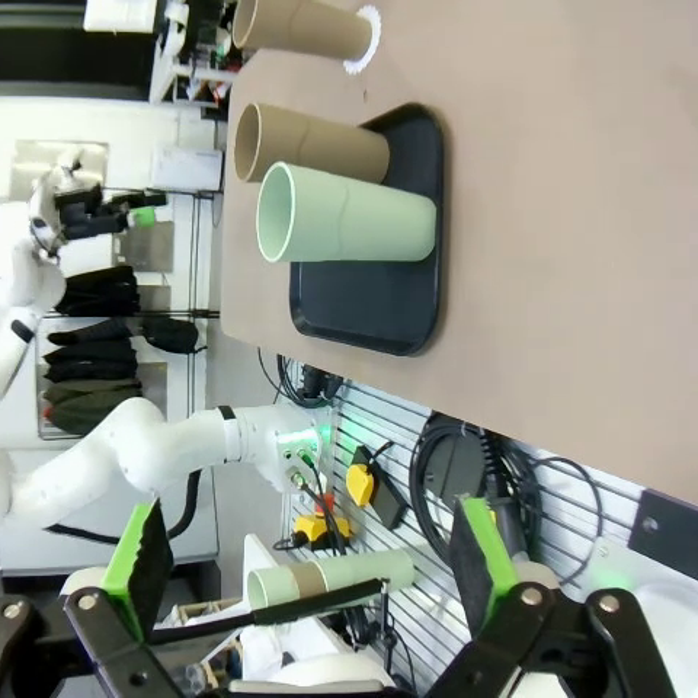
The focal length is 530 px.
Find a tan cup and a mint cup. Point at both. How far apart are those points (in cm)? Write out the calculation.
Tan cup: at (272, 134), depth ≈ 48.1 cm
Mint cup: at (317, 217), depth ≈ 42.0 cm
Gap across the image ≈ 11.1 cm
Depth gap = 48.1 - 42.0 = 6.1 cm
Total distance = √(gap across the image² + depth gap²) = √(11.1² + 6.1²) = 12.7 cm
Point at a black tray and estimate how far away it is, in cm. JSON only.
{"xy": [378, 306], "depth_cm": 58.8}
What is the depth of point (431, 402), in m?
0.510
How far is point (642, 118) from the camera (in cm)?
27.5
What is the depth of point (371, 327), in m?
0.602
